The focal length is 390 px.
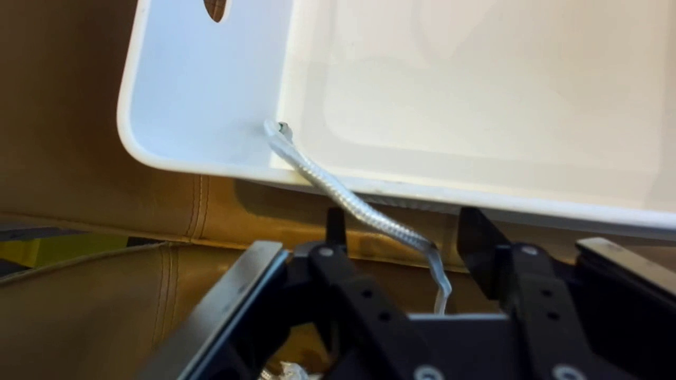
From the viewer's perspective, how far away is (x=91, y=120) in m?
0.228

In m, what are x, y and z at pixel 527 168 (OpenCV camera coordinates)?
(0.143, -0.017, 0.291)

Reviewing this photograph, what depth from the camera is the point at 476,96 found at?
30.2 cm

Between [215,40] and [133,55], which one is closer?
[133,55]

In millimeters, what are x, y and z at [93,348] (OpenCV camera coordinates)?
(-168, 109, 267)

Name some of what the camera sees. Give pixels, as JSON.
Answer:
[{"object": "thin white cord", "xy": [359, 207]}]

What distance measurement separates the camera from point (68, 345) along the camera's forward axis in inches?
9.87

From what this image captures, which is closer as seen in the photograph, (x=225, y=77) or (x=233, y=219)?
(x=225, y=77)

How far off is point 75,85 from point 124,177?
0.195 ft

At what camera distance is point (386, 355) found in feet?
0.244

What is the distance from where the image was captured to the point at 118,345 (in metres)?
0.283

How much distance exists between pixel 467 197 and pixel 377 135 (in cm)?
17.4

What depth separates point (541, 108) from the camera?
292 millimetres

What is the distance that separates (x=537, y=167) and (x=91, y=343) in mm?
340

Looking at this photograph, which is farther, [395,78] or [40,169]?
[395,78]

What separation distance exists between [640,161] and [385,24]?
0.216 m

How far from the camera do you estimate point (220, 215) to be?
309 mm

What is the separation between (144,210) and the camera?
0.264 meters
